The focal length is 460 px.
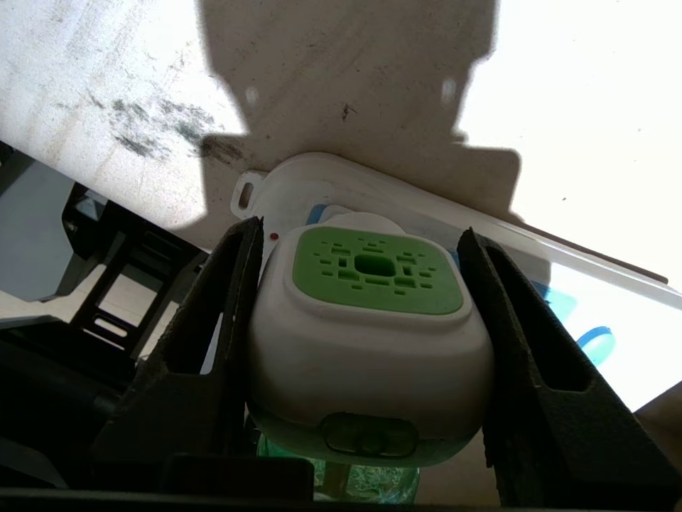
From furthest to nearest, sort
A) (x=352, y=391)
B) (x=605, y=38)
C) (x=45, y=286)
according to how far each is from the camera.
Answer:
1. (x=45, y=286)
2. (x=605, y=38)
3. (x=352, y=391)

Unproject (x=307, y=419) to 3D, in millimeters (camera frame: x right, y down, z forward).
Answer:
(-6, 29, 81)

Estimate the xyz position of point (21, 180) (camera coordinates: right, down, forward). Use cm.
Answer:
(-47.2, -11.1, 65.6)

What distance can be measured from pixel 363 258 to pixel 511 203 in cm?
11.3

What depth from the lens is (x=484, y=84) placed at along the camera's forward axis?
0.523 feet

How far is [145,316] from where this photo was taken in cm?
69.4

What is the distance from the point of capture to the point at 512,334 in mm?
85

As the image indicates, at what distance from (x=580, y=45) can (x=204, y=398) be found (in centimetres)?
15.3

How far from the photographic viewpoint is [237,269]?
0.323 feet

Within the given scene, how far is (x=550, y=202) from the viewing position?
0.183 metres

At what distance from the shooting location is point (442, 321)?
0.083 m

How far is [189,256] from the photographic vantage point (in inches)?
29.01

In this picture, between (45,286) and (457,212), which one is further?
(45,286)

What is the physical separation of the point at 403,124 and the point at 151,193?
4.53 inches

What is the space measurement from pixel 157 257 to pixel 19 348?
37.1 cm

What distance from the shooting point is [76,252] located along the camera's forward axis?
0.750m

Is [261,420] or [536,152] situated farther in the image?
[536,152]
